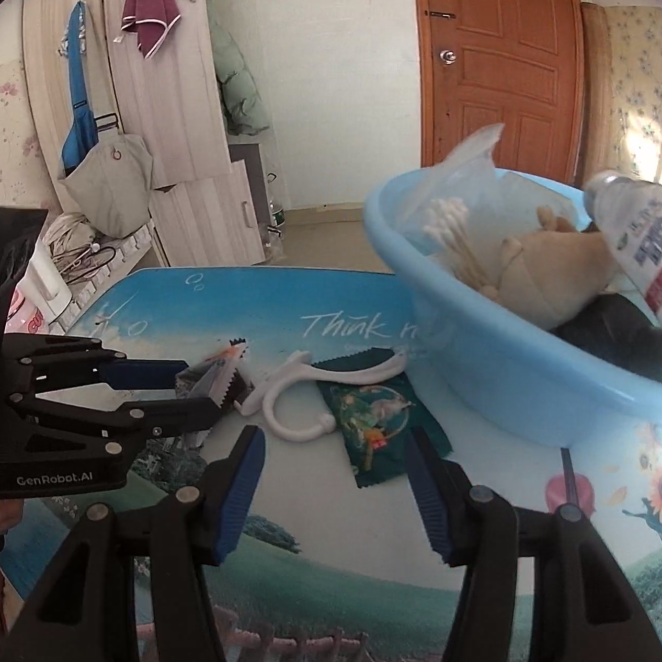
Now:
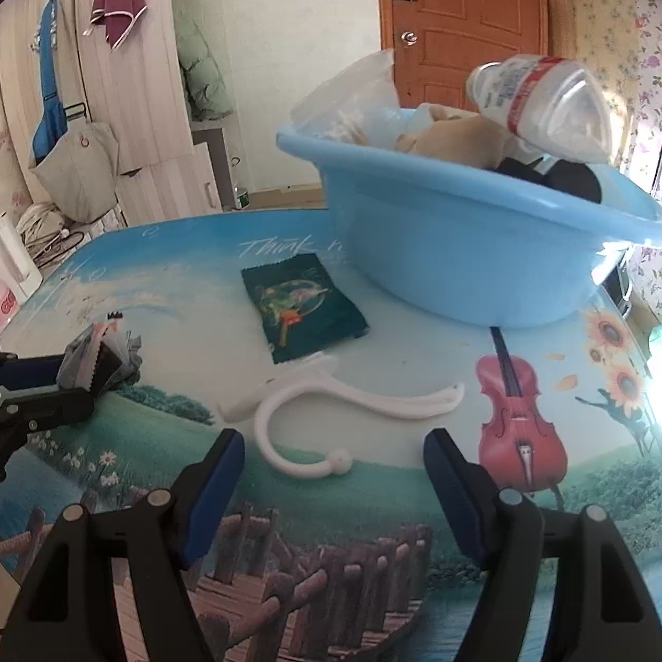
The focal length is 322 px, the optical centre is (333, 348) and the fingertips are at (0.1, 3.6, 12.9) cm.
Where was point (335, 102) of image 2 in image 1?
[435, 186]
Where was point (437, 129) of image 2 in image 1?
[548, 244]
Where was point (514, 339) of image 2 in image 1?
[579, 452]
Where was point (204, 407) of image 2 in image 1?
[287, 532]
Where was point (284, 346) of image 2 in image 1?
[368, 470]
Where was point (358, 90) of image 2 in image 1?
[458, 169]
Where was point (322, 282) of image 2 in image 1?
[404, 392]
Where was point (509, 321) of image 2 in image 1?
[578, 443]
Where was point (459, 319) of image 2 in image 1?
[534, 441]
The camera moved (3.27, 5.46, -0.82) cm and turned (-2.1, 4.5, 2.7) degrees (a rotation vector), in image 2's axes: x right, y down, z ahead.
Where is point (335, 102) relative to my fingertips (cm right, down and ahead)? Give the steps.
Same point in image 1: (435, 186)
Lens distortion: too large to triangulate
Depth by eye ≈ 13.9 cm
Right of the camera ≈ 0.1 cm
Down from the camera ≈ -13.5 cm
From the fingertips = (right, down, depth) − fingertips = (0.1, -13.5, 13.9) − (0.1, 3.6, 12.9) = (0.0, -17.1, 1.0) cm
Would the fingertips close on that exact spot? no
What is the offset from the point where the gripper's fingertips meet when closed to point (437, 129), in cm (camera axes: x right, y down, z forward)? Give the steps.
Same point in image 1: (548, 244)
Lens distortion: too large to triangulate
Depth by eye ≈ 12.8 cm
Right of the camera ≈ 5.2 cm
Down from the camera ≈ -11.0 cm
From the fingertips = (right, down, depth) − fingertips = (5.2, -11.0, 12.8) − (0.1, 3.6, 12.9) = (5.1, -14.6, -0.1) cm
Would the fingertips close on that exact spot? no
